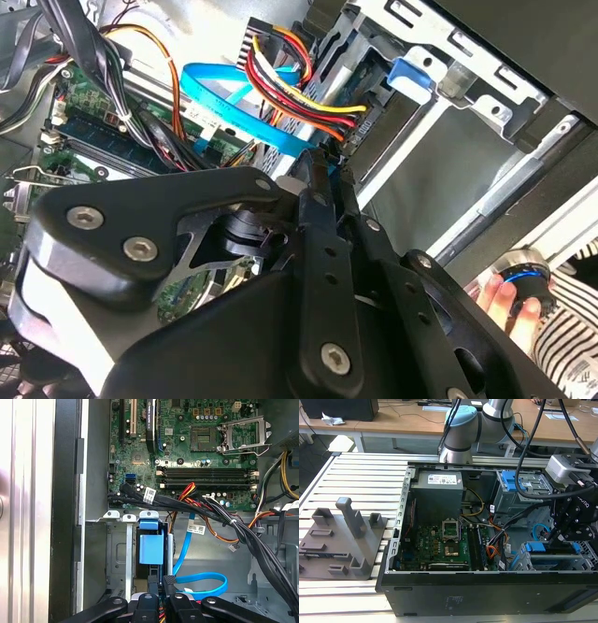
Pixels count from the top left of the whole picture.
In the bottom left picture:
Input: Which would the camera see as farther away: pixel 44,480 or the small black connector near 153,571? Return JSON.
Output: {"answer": "pixel 44,480"}
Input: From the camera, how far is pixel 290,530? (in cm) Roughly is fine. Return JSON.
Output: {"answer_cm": 22}
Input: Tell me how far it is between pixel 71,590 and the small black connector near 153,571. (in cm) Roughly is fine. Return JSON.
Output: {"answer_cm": 7}
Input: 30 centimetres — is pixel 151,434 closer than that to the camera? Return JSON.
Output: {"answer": true}
